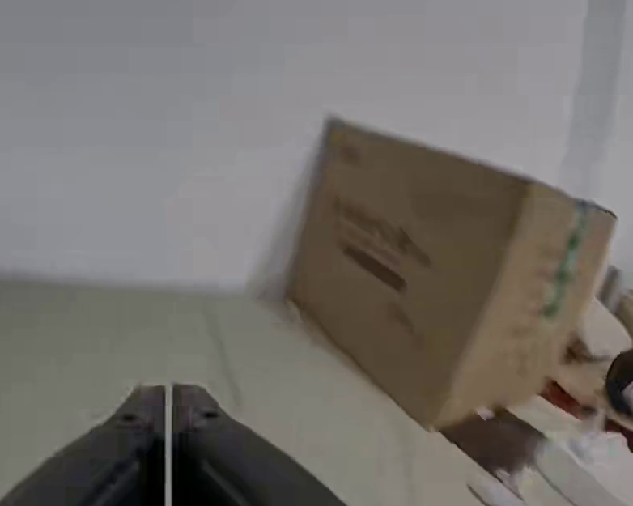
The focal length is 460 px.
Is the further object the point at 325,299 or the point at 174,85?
the point at 325,299

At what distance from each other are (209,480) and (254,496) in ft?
0.038

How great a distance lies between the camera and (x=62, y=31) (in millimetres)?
746

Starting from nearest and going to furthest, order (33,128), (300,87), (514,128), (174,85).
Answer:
(33,128) → (174,85) → (300,87) → (514,128)

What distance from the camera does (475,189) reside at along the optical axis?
0.857 metres

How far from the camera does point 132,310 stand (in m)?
0.929

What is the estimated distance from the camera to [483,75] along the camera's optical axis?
4.905ft

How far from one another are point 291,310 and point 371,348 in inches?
10.72

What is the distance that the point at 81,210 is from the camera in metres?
0.917

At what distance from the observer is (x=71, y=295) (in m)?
0.883

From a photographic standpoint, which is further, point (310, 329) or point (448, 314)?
point (310, 329)

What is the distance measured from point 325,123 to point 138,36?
21.35 inches

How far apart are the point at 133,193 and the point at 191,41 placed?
1.223ft

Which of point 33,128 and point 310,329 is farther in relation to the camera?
point 310,329

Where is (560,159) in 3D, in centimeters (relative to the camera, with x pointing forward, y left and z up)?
(203.9, -119.4, 39.3)

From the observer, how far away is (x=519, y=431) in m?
0.959

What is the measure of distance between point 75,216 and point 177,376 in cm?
44.3

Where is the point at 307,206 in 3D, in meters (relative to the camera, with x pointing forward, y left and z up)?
(1.274, 0.024, 0.126)

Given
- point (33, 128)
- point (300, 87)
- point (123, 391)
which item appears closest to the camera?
point (123, 391)

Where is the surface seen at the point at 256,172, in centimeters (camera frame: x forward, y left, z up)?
(113.8, 14.8, 20.0)

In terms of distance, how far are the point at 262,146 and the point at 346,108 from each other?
27.3 centimetres

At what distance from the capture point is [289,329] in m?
1.107

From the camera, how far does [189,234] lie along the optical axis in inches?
43.24
